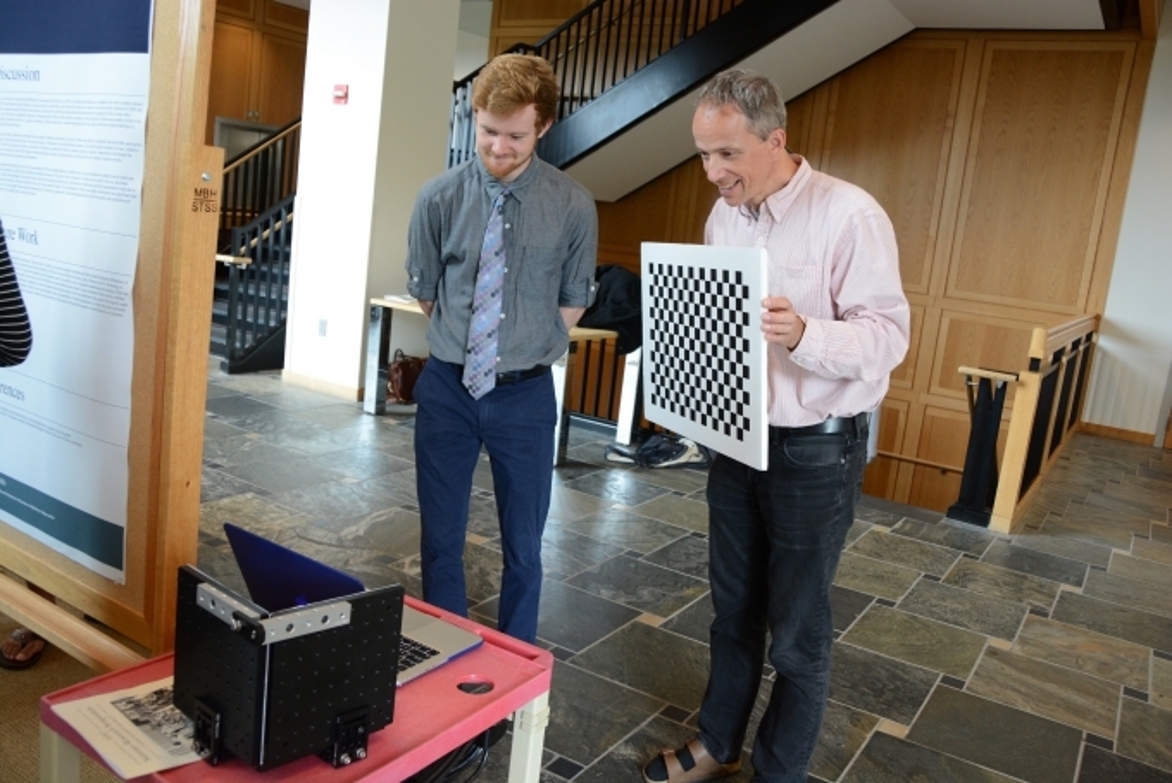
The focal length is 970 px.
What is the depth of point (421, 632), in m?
1.27
